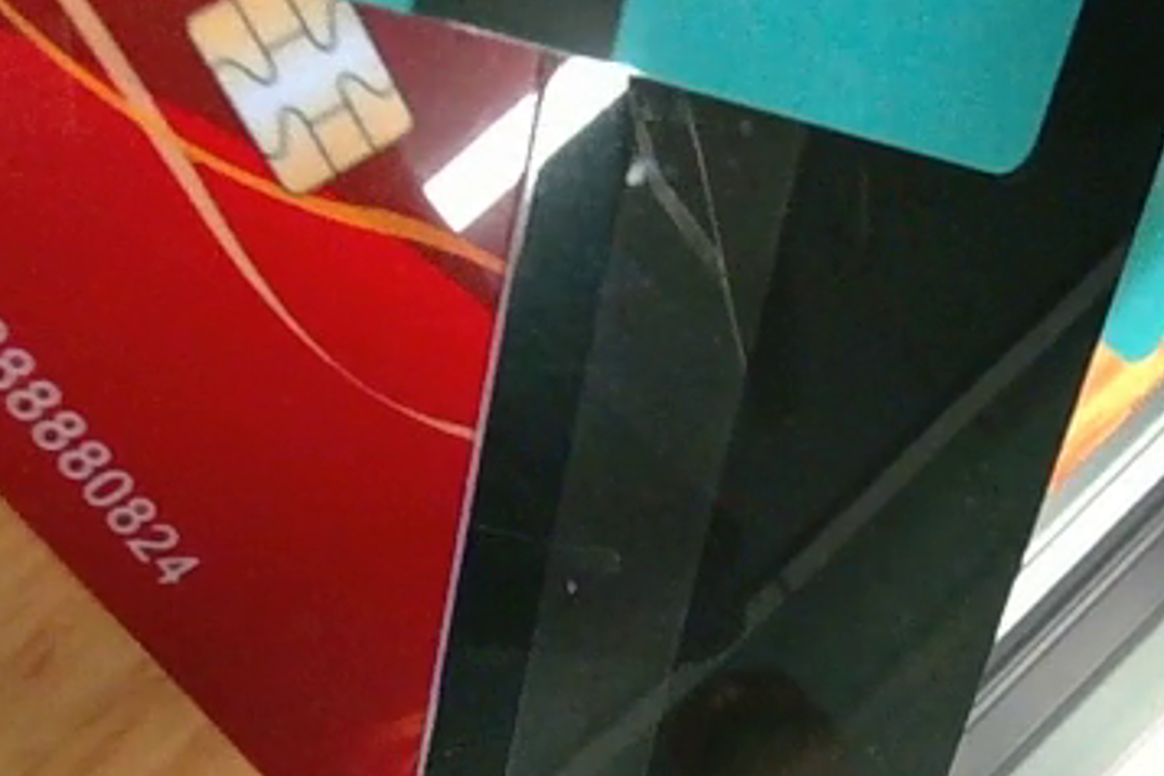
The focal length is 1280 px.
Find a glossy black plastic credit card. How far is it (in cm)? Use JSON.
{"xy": [797, 347], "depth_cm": 9.4}
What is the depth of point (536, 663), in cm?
9.4
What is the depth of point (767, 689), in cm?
10.7
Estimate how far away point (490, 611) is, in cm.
9.0
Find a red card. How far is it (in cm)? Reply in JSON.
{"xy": [132, 210], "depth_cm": 6.8}
